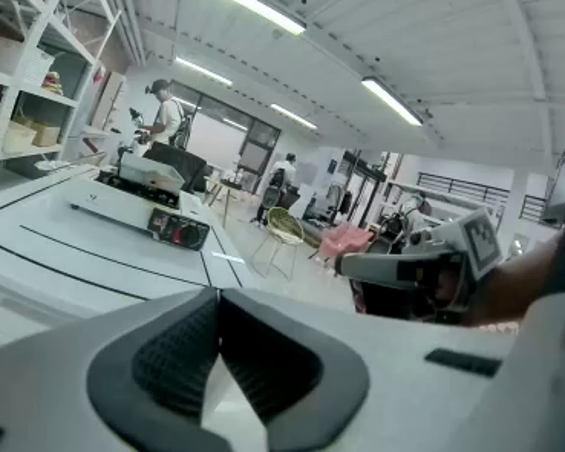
**Does the gap between the lens and the stove near (147,215) exceed 0.21m?**
Yes.

**What distance is the spot at (129,72) from the camera at in m? Just the number.**
3.41

**Is the camera more than 0.17m away from the table near (37,250)?**
Yes.

